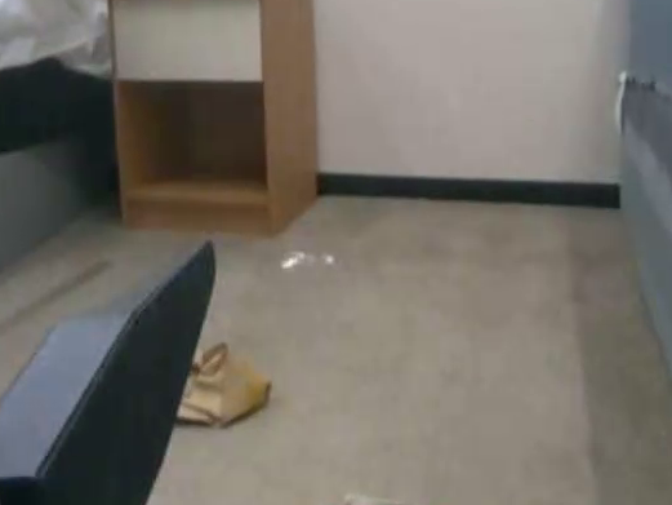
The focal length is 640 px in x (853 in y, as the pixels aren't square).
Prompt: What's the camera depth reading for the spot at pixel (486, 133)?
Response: It's 1.64 metres away.

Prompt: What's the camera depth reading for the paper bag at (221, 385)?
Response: It's 0.88 metres away.

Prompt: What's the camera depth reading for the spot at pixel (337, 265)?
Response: It's 1.35 metres away.

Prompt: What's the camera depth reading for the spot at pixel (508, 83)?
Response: It's 1.59 metres away.

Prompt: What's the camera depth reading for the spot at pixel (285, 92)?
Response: It's 1.55 metres away.

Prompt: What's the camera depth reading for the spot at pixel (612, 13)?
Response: It's 1.48 metres away.

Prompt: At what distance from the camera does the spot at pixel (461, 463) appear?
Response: Roughly 0.77 metres.

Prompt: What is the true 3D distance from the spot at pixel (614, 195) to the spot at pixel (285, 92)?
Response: Around 0.86 metres.

